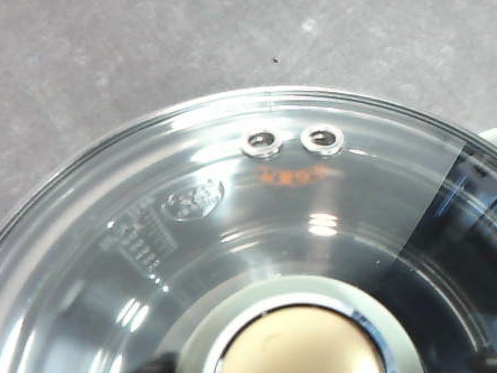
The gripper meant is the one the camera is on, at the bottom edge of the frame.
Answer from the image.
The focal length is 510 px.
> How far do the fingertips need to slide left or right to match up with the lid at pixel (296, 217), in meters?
Approximately 0.013 meters to the left.
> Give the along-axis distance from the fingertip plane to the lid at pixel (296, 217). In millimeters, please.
I'd say 97 millimeters.
